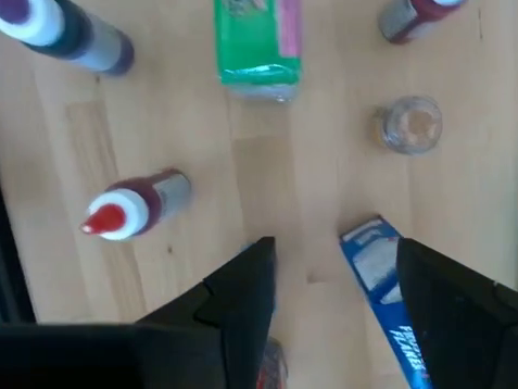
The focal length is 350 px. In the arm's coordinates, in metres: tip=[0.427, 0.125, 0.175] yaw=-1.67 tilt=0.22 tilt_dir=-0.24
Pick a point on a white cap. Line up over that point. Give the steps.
White cap: pixel (121, 197)
Going straight down, the gripper lands at: (312, 183)
Offset right in the picture: about -0.110 m
Offset up in the picture: about 0.004 m
Picture right, in the arm's axes = (cos(yaw), sin(yaw)) = (cos(-1.67), sin(-1.67)) = (-0.099, -0.995)
Picture up, in the arm's axes = (-sin(yaw), cos(yaw)) = (0.995, -0.099)
Move = offset right * picture right + offset up * picture up = -0.110 * (-0.099, -0.995) + 0.004 * (0.995, -0.099) = (0.015, 0.109) m
Goal = tip + move = (0.427, 0.125) + (0.015, 0.109) = (0.442, 0.234) m
Length of the move = sqrt(0.015^2 + 0.109^2) = 0.110 m
Lined up to begin with (within 0.02 m)? 0.110 >= 0.02, so no
